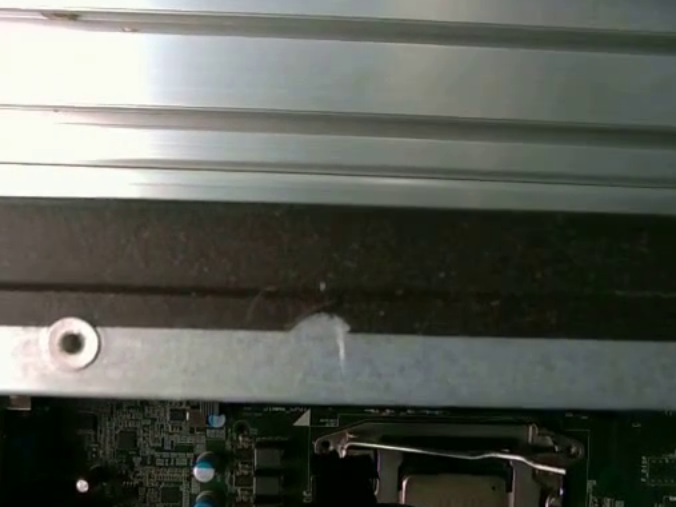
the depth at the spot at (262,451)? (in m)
0.190 m
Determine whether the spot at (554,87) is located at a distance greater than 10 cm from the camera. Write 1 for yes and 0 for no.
1
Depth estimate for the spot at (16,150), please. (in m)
0.217 m
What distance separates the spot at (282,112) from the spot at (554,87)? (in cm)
11.6 cm
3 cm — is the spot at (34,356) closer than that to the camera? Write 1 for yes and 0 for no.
0
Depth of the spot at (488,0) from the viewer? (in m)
0.224 m
